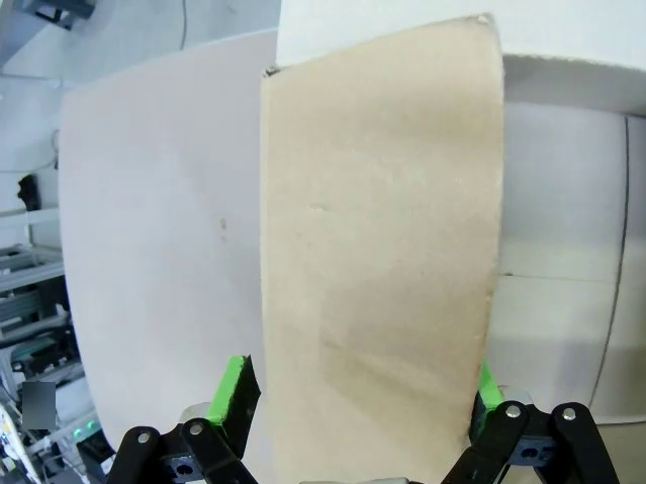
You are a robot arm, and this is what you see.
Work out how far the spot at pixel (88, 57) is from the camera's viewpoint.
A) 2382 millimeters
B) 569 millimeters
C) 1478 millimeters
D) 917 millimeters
C) 1478 millimeters

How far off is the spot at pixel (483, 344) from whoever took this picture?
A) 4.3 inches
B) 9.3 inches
A) 4.3 inches

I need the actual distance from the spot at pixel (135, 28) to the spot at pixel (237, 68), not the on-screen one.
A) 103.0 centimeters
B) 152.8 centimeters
B) 152.8 centimeters

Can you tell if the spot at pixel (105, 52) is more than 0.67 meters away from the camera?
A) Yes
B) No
A) Yes

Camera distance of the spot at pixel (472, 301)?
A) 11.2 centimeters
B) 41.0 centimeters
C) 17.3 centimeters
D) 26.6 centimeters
A) 11.2 centimeters

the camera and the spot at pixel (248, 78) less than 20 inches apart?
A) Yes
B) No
A) Yes

